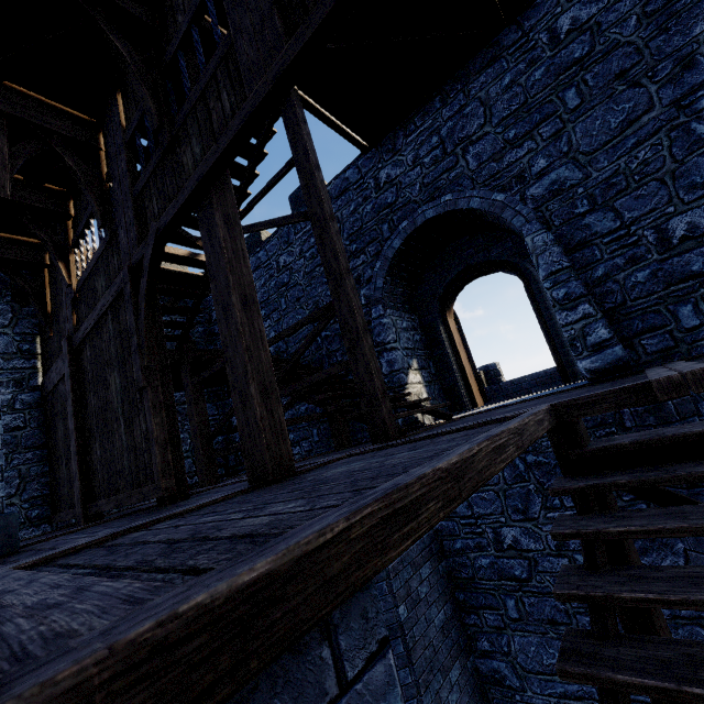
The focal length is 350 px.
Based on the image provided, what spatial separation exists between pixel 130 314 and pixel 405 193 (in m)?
5.37

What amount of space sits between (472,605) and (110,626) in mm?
7249

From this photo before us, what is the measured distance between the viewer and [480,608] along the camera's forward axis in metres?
6.00

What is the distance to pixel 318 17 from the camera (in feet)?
8.21

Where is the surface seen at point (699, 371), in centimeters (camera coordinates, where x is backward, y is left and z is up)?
(-226, -223, -12)

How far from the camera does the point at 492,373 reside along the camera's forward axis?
36.3ft

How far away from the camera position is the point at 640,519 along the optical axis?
217 cm

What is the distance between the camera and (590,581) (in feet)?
6.75

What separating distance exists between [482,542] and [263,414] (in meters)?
4.93

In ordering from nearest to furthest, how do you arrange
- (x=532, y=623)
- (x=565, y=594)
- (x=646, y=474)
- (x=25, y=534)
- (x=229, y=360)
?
(x=565, y=594) < (x=646, y=474) < (x=229, y=360) < (x=532, y=623) < (x=25, y=534)

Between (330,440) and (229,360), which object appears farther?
(330,440)

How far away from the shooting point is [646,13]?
4.70 meters

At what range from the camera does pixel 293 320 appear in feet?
29.9

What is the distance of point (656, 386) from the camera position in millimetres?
2389

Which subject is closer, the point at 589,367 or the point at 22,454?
the point at 589,367

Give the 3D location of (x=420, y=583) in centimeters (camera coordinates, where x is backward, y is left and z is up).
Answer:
(-570, -111, -375)

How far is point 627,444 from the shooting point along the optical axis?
261cm

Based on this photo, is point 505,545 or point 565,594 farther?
point 505,545

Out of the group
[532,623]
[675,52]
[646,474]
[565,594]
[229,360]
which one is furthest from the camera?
[532,623]

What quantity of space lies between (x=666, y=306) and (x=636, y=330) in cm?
42

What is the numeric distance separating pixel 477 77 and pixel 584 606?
8.59 m

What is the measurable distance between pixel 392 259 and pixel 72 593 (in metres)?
6.92

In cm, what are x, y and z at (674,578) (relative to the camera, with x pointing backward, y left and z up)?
(-188, -172, -120)
